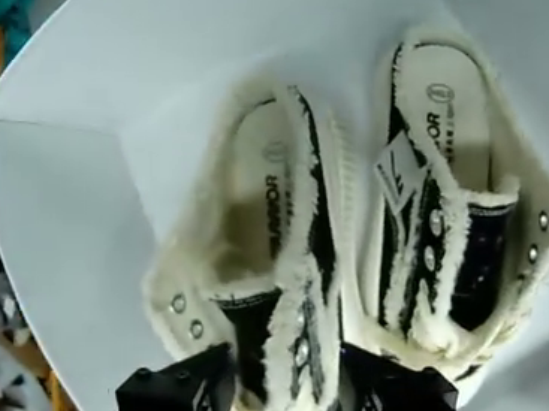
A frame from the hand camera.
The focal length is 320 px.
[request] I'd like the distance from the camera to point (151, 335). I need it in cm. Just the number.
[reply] 18.4
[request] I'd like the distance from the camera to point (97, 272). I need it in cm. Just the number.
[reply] 16.5
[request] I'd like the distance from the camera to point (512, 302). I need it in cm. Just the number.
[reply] 12.3
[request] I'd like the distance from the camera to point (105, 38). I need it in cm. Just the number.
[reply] 12.7
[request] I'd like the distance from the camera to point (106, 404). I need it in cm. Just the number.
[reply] 12.0
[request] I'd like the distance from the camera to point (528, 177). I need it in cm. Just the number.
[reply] 12.4
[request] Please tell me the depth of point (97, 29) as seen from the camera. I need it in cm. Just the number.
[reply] 11.8
